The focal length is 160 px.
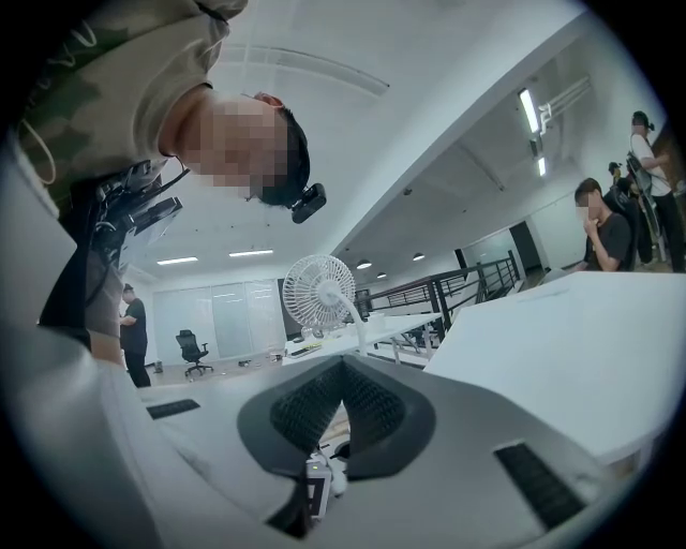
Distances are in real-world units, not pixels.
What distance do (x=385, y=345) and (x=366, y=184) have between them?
8.295ft

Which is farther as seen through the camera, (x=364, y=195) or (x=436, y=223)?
(x=436, y=223)

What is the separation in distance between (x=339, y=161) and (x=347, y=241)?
154.9 cm

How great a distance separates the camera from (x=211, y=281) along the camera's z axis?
4.267 meters

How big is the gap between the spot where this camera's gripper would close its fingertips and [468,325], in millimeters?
529

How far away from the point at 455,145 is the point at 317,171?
288.2 centimetres

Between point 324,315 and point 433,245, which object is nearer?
point 324,315

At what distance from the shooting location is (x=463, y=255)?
6.133 m

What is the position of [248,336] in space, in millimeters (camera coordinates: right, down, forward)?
(-2867, 1967, 4313)

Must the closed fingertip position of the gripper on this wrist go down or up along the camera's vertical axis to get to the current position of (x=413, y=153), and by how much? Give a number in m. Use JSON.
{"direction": "up", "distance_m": 1.282}

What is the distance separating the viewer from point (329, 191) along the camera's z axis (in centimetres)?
320.9

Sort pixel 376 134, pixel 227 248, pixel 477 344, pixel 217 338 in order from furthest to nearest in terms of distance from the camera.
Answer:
pixel 227 248
pixel 217 338
pixel 376 134
pixel 477 344

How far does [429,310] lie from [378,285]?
2977 mm

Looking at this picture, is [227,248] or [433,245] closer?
[227,248]

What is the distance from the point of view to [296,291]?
0.915ft

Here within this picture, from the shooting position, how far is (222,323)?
4.112 m

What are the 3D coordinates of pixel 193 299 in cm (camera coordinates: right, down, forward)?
(-462.0, 87.0, 390.8)

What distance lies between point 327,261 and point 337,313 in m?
0.101

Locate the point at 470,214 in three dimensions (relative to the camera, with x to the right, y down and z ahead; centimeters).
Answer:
(458.5, -203.7, 470.0)

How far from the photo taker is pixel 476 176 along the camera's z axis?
317.4 centimetres

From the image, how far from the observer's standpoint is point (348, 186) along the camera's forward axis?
2582 millimetres

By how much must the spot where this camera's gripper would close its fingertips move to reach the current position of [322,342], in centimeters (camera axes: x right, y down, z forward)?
(-9.4, 30.3, 65.9)

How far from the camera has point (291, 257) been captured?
5.529 metres

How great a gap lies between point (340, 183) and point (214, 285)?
475.7cm

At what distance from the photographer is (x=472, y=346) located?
0.281m

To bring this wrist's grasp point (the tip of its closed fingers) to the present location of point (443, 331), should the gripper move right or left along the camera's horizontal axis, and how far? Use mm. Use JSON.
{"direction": "right", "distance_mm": 1015}

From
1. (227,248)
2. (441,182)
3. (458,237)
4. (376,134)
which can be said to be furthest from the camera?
(458,237)
